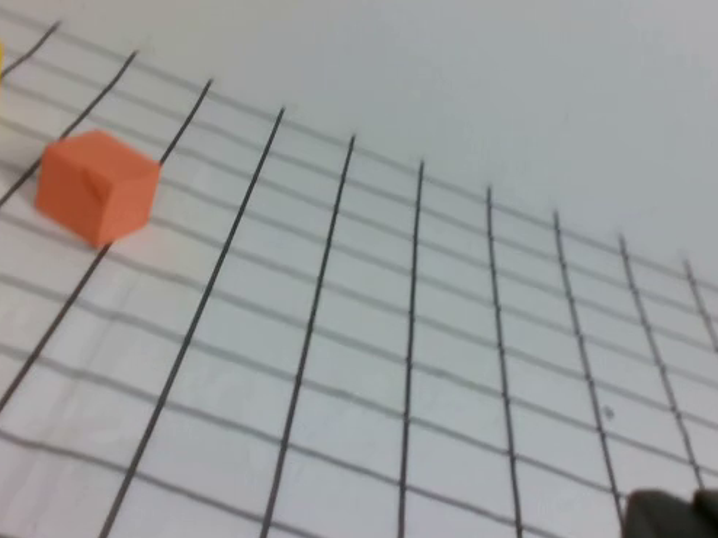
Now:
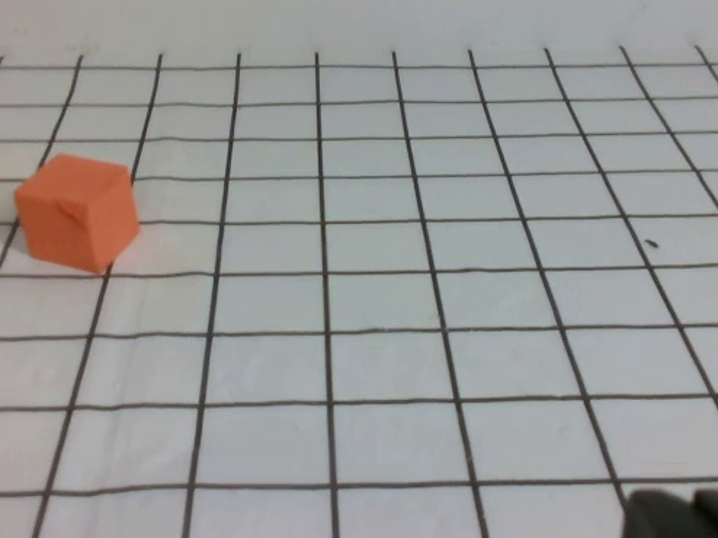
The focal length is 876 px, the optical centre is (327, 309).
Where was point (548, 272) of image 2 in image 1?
[512, 403]
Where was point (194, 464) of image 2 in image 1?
[139, 453]
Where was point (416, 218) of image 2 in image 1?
[406, 310]
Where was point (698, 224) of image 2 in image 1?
[651, 411]
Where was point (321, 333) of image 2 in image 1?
[293, 378]
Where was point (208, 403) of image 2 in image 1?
[168, 402]
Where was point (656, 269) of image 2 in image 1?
[606, 436]
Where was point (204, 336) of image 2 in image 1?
[181, 340]
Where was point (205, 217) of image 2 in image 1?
[212, 236]
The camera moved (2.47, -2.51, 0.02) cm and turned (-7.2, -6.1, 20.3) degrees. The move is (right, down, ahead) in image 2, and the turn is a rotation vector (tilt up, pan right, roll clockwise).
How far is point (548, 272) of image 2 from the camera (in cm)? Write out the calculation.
In image 1: (512, 403)
Lens distortion: small
Without the rotation = (512, 403) rotated by (7.2, 6.1, -20.3) degrees = (612, 207)
Shift in y = 207 − 272 = -65 px
Pixels from centre = 207 − 309 = -102 px
Depth = (focal length × move down − pixels from centre × move ahead) ÷ shift = (876 × (-2.51) − (-102) × 0.02) ÷ (-65) = (-2198.76 − (-2.04)) ÷ (-65) = -2196.72 ÷ (-65) = 33.8 cm
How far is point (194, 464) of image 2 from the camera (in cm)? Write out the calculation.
In image 1: (139, 453)
Lens distortion: small
Without the rotation = (139, 453) rotated by (7.2, 6.1, -20.3) degrees = (276, 381)
Shift in y = 381 − 464 = -83 px
Pixels from centre = 381 − 309 = 72 px
Depth = (focal length × move down − pixels from centre × move ahead) ÷ shift = (876 × (-2.51) − 72 × 0.02) ÷ (-83) = (-2198.76 − 1.44) ÷ (-83) = -2200.2 ÷ (-83) = 26.5 cm
